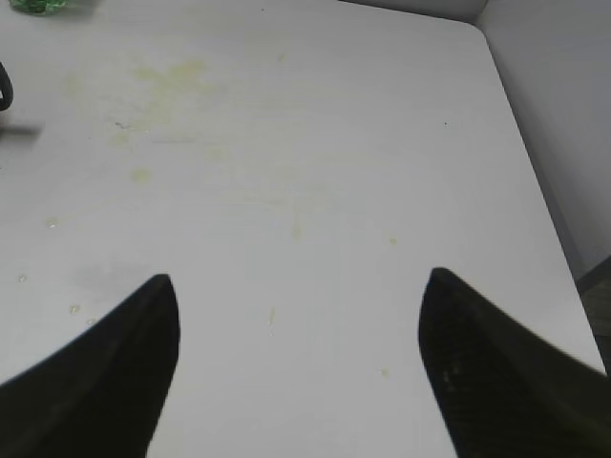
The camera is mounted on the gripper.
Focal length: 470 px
### Could you work out the distance between the point at <595, 378> and the point at <158, 405>? Answer in centimeters. Roughly is fine.
9 centimeters

### Could you work out the distance between the point at <401, 197> and the point at <508, 121>? Answer in centimeters. Roughly is fine.
19 centimeters

### Could you work out the distance between the point at <369, 66> and the point at <168, 424>? Answer in centimeters. Roughly is fine.
42 centimeters

### depth from camera for the point at <401, 197>
Answer in centimeters. Roughly is fine.
42 centimeters

### does the point at <158, 405> exceed 5 centimeters in distance from the camera
Answer yes or no.
yes

